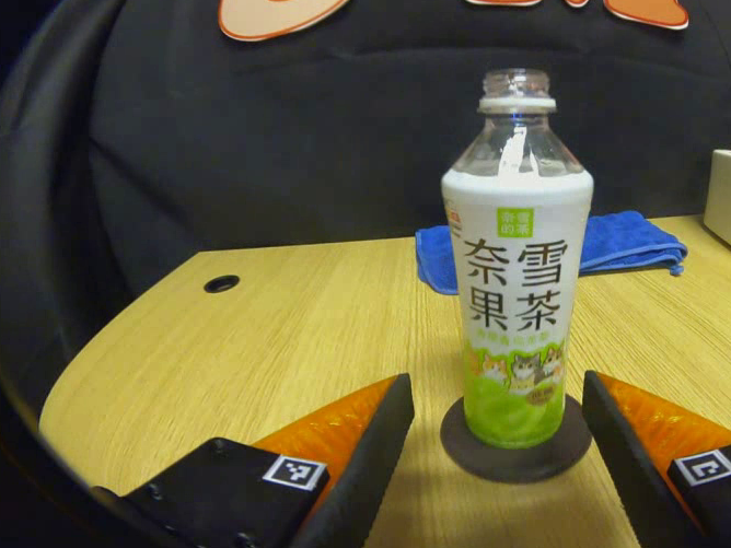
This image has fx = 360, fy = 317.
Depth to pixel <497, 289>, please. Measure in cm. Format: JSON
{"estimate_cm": 11.7}
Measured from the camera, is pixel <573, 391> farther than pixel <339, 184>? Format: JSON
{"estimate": false}
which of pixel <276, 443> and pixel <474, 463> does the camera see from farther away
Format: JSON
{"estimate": "pixel <474, 463>"}
